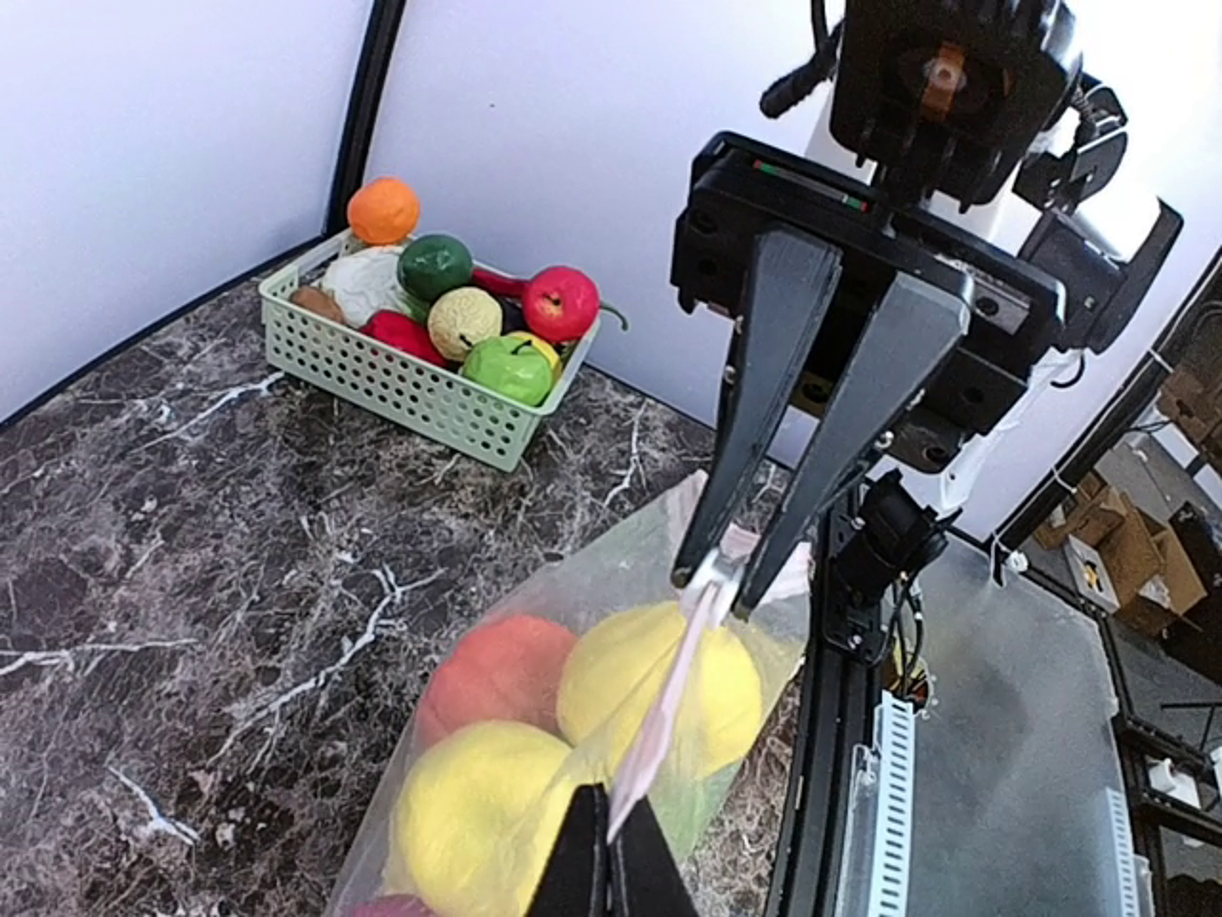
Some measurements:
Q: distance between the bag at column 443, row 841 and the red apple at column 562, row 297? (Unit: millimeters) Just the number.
513

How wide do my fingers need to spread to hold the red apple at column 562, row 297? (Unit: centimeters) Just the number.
7.2

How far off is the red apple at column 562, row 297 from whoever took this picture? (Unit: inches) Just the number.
23.9

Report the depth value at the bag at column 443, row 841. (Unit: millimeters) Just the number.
173

